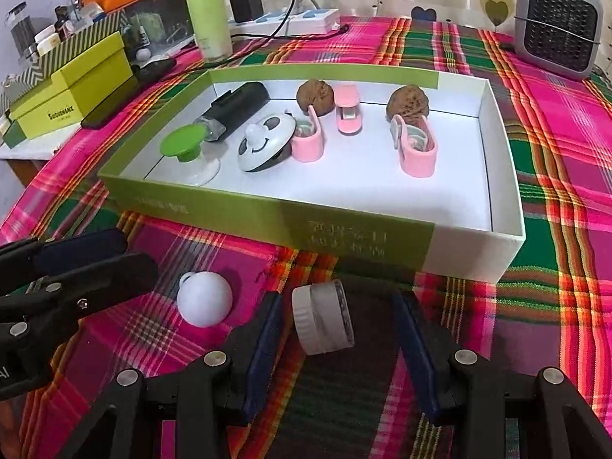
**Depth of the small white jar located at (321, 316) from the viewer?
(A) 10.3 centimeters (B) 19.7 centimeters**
(A) 10.3 centimeters

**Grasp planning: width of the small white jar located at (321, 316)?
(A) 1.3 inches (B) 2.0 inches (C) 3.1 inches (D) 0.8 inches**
(D) 0.8 inches

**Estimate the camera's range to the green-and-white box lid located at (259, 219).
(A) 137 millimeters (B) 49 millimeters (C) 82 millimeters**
(A) 137 millimeters

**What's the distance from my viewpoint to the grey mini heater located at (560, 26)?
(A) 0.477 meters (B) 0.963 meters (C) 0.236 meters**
(C) 0.236 meters

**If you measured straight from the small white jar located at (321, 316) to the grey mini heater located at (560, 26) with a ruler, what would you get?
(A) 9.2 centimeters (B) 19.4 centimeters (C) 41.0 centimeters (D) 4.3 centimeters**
(C) 41.0 centimeters

